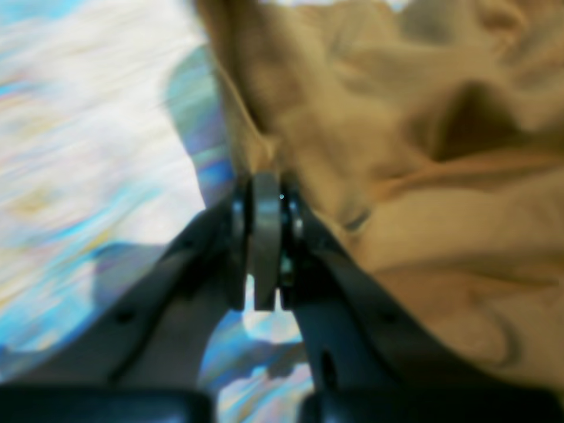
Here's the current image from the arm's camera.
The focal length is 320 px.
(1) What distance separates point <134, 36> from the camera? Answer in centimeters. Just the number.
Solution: 18.6
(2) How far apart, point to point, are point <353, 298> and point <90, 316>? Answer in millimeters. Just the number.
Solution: 163
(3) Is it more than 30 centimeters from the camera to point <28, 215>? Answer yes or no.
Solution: No
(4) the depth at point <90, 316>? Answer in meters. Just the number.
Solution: 0.169
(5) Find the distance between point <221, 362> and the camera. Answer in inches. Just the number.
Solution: 7.2
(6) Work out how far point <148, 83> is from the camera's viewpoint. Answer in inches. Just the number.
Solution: 7.3
